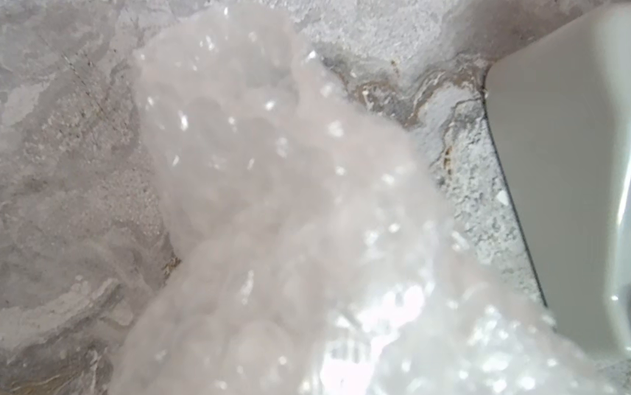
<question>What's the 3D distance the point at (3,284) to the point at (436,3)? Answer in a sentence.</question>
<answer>The distance from the point at (3,284) to the point at (436,3) is 19.5 centimetres.</answer>
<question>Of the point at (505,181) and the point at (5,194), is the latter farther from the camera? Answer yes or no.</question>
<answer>No</answer>
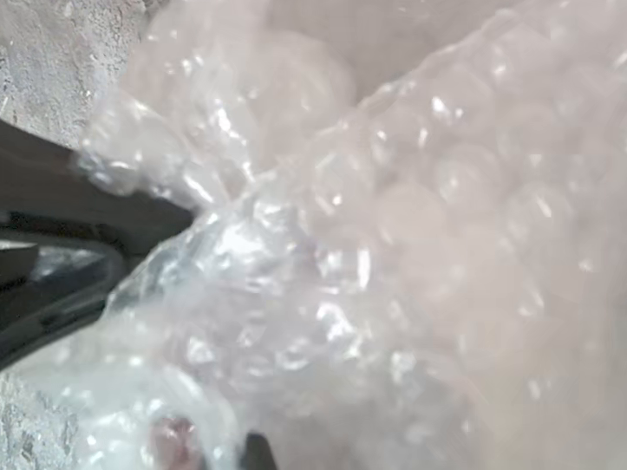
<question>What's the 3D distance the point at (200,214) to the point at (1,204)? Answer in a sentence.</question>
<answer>The distance from the point at (200,214) to the point at (1,204) is 3.1 centimetres.</answer>
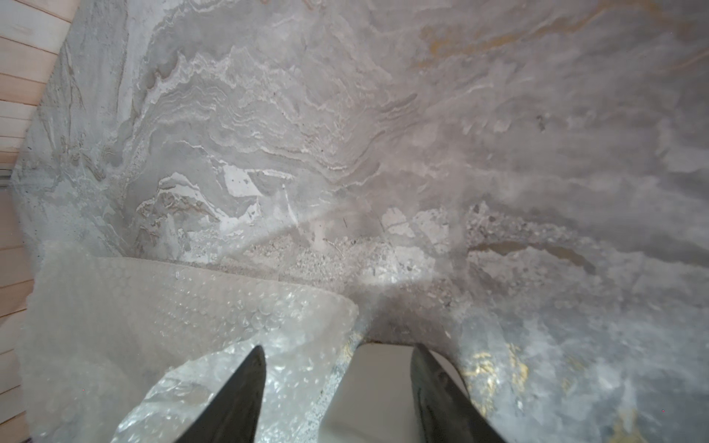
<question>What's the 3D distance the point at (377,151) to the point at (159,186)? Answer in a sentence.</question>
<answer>The distance from the point at (377,151) to the point at (159,186) is 20.6 centimetres.</answer>
